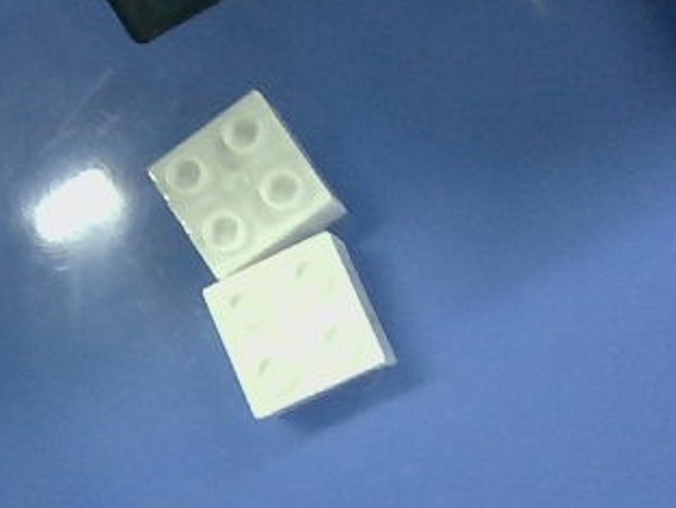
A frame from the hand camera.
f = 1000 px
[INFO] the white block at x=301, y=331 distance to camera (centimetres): 22
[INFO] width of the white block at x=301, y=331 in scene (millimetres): 32
